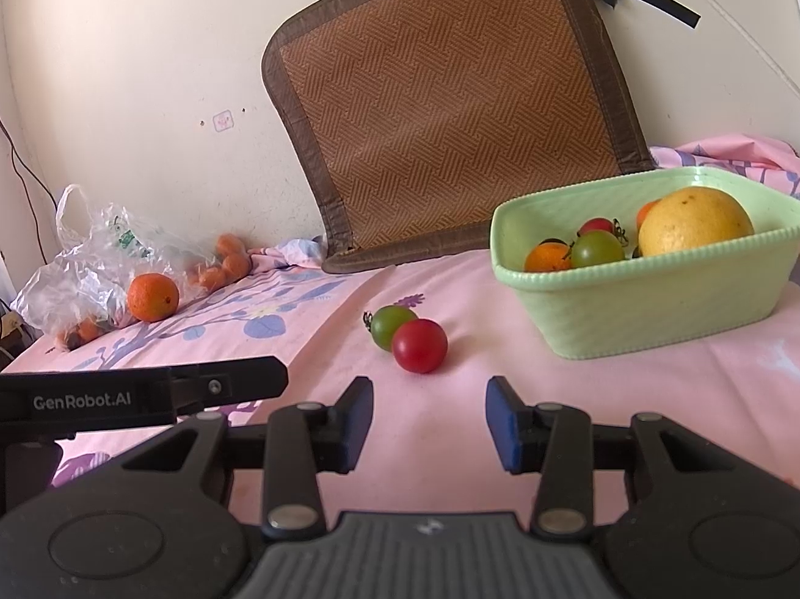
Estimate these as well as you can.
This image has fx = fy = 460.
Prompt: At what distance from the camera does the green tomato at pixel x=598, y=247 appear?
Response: 0.212 m

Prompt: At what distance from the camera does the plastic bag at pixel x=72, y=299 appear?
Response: 0.522 m

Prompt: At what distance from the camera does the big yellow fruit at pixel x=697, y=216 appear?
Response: 0.182 m

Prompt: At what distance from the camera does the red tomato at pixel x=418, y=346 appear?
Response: 0.235 m

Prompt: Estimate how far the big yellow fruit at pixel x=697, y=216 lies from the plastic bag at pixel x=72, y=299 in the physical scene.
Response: 0.729 m

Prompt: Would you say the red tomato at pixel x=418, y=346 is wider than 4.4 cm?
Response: no

